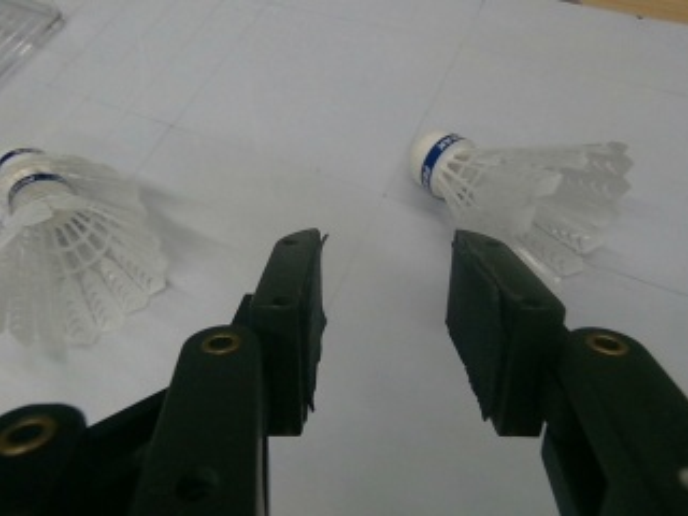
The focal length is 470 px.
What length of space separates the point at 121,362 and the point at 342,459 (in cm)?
9.7

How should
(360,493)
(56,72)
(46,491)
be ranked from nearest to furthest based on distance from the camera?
(46,491) → (360,493) → (56,72)

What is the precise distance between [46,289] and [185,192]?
2.92 inches

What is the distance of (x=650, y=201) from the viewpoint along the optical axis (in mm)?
193

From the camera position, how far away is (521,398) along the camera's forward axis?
0.07 metres

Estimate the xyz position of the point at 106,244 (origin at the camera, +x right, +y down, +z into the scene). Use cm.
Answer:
(-10.8, -0.6, 21.4)

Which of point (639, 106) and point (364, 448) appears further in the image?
point (639, 106)

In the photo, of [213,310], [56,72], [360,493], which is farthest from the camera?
[56,72]

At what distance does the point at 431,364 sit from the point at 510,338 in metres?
0.10

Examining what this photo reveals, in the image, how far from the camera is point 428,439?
16.2 cm

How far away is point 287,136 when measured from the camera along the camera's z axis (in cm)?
23.1

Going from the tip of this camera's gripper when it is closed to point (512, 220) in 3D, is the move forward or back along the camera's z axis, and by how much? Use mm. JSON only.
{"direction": "forward", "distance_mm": 31}

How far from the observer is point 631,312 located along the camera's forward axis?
6.85 inches

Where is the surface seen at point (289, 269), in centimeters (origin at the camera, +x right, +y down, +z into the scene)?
(-1.0, 0.2, 8.7)

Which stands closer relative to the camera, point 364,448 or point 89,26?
point 364,448

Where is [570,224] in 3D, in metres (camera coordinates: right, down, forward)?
(0.091, -0.013, 0.186)

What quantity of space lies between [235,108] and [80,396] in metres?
0.15

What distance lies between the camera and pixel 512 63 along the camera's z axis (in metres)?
0.24

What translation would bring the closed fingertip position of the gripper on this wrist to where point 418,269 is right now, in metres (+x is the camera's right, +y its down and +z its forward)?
(0.020, -0.002, 0.079)

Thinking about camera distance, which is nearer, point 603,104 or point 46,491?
point 46,491

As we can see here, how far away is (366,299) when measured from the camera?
188mm

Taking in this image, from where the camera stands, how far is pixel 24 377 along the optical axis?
0.625ft

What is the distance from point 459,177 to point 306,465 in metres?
0.12

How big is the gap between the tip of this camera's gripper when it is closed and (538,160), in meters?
0.07

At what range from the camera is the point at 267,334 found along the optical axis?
7.5 cm

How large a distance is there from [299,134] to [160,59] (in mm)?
107

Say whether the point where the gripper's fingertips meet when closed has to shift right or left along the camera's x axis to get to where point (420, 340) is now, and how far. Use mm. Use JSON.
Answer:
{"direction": "right", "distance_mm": 19}
